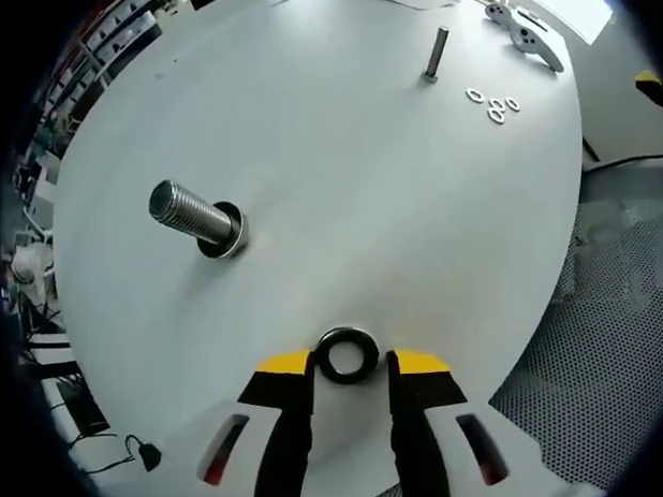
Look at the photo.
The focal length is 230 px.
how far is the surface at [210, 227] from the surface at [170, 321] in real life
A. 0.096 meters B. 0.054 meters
A.

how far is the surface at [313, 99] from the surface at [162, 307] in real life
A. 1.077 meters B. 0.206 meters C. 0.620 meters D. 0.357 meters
B.

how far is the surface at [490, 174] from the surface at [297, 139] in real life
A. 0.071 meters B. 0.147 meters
B.

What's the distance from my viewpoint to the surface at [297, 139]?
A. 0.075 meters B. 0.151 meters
B.

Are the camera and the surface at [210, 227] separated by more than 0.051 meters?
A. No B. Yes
B.

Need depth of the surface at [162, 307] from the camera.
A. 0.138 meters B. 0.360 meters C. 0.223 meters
A.

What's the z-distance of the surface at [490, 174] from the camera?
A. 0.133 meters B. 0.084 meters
A.

